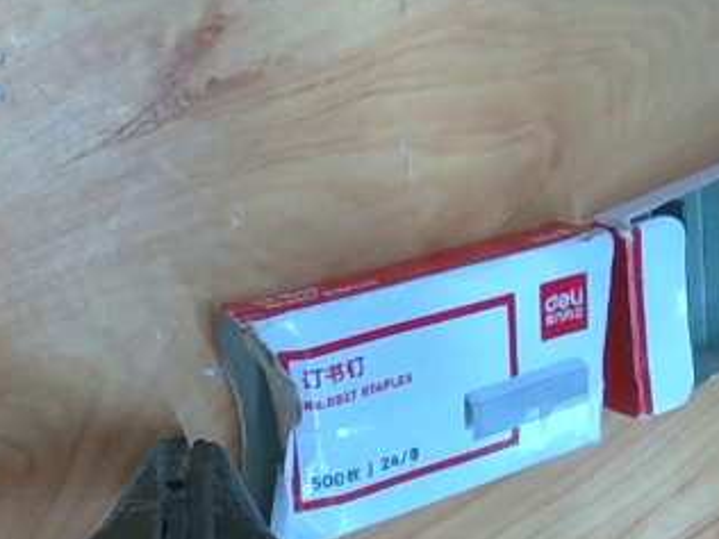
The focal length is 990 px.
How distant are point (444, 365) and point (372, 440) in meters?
0.017

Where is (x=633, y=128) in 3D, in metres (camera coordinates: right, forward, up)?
(0.047, 0.187, 0.024)

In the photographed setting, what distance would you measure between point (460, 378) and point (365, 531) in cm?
3.3

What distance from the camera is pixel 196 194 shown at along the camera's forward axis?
143mm

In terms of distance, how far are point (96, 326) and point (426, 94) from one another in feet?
0.210

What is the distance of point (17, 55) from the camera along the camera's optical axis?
125 mm

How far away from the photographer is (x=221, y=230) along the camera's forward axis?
0.146 m

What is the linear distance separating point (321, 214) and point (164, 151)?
0.092 feet

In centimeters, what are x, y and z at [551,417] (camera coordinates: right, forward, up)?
(3.2, 17.5, -2.6)

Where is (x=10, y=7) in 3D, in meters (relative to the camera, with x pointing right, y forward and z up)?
(-0.045, 0.123, 0.034)

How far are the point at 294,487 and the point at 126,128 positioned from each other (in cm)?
5.9

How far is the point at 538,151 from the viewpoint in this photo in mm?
176

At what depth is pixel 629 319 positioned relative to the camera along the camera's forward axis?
0.179m

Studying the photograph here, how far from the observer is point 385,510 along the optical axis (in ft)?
0.524

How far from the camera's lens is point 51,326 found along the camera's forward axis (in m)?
0.134

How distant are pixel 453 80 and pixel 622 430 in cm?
8.2

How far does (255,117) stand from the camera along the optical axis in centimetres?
14.6

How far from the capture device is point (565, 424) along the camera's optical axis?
177 millimetres
